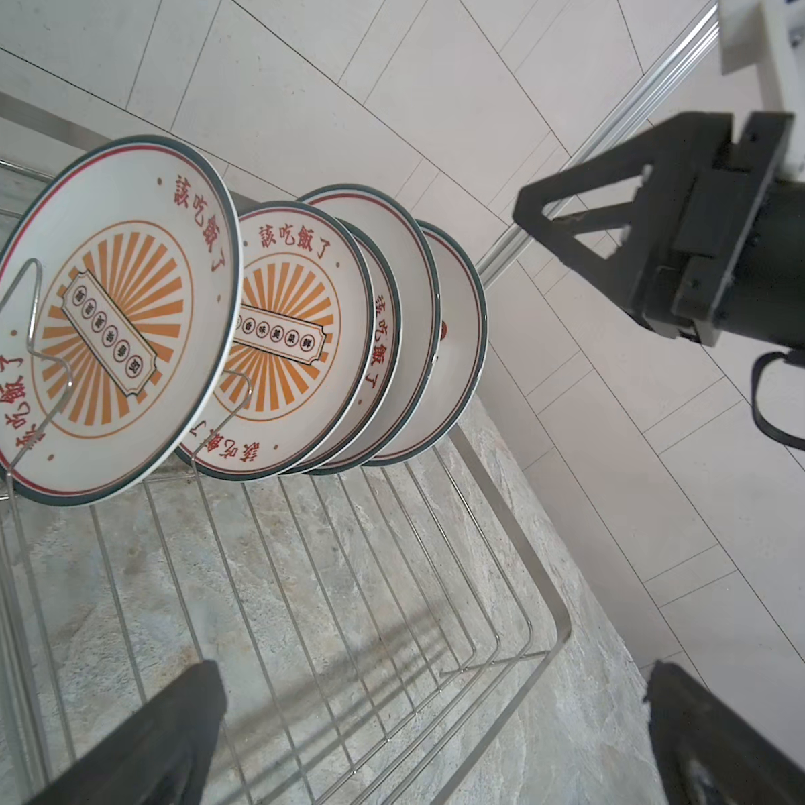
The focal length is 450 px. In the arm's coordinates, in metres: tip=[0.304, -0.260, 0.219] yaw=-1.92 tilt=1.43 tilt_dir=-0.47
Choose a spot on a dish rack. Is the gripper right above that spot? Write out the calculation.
Dish rack: pixel (363, 591)
Spot straight below the gripper: below the image
Gap right in the image ≈ 0.105 m
Gap up in the image ≈ 0.177 m
Image right, in the arm's axes = (cos(yaw), sin(yaw)) = (cos(-1.92), sin(-1.92)) = (-0.342, -0.940)
Image up, in the arm's axes = (-sin(yaw), cos(yaw)) = (0.940, -0.342)
Move = gap right × image right + gap up × image up = 0.105 × (-0.342, -0.940) + 0.177 × (0.940, -0.342) = (0.130, -0.159) m
Target = tip + move = (0.304, -0.260) + (0.130, -0.159) = (0.434, -0.419) m
Distance to move = √(0.130² + (-0.159)²) = 0.205 m
Lined up (within 0.02 m)? 0.205 ≥ 0.02, so no
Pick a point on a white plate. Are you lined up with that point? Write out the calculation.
White plate: pixel (126, 230)
Spot straight below the gripper: below the image
Gap right in the image ≈ -0.146 m
Gap up in the image ≈ 0.216 m
Image right, in the arm's axes = (cos(yaw), sin(yaw)) = (cos(-1.92), sin(-1.92)) = (-0.342, -0.940)
Image up, in the arm's axes = (-sin(yaw), cos(yaw)) = (0.940, -0.342)
Move = gap right × image right + gap up × image up = -0.146 × (-0.342, -0.940) + 0.216 × (0.940, -0.342) = (0.253, 0.063) m
Target = tip + move = (0.304, -0.260) + (0.253, 0.063) = (0.557, -0.197) m
Distance to move = √(0.253² + 0.063²) = 0.261 m
Lined up (within 0.02 m)? 0.261 ≥ 0.02, so no
